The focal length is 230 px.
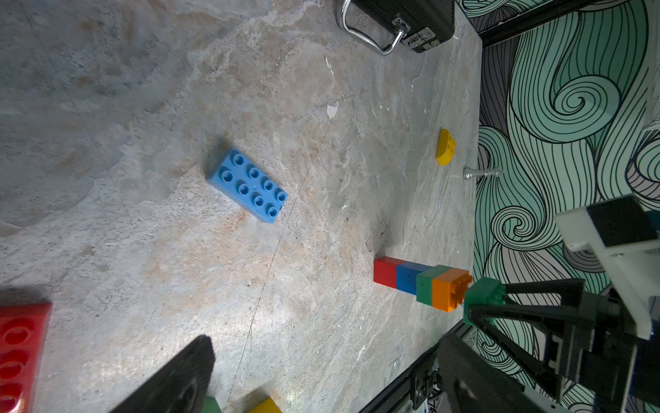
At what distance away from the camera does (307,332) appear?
10.75 inches

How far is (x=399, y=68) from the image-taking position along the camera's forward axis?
379 millimetres

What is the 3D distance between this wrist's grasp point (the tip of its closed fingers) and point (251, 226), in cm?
15.0

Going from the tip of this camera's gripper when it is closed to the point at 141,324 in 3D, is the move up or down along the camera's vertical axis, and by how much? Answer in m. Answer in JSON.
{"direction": "down", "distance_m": 0.028}

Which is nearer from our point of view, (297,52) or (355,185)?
(297,52)

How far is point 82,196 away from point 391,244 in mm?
360

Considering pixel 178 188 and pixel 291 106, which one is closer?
pixel 178 188

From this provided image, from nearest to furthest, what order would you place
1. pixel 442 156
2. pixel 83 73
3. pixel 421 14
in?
pixel 83 73, pixel 421 14, pixel 442 156

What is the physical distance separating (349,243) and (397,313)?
18.0 cm

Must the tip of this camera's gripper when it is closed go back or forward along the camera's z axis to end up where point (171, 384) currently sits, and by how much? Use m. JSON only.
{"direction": "back", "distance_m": 0.025}

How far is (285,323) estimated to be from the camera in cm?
25.3

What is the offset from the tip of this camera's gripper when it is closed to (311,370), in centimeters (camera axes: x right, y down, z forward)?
(-1.7, 13.1, 18.5)

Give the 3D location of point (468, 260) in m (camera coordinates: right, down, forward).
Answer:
(0.393, 0.128, 0.639)

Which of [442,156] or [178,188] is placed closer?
[178,188]

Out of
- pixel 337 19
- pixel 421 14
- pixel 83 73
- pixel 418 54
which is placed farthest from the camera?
pixel 418 54

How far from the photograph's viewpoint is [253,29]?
216 mm

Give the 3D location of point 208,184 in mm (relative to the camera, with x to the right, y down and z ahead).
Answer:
(-99, -21, 196)

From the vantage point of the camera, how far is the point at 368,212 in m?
0.341

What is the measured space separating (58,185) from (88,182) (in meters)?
0.013

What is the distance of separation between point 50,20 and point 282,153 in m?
0.165

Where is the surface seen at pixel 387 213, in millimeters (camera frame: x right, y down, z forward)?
(99, 4, 373)

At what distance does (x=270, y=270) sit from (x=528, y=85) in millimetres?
802

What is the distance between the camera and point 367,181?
33.7 cm

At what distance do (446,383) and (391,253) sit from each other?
0.302 metres

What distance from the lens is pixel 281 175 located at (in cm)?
24.2

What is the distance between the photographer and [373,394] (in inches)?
14.51

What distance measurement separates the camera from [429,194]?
469 millimetres
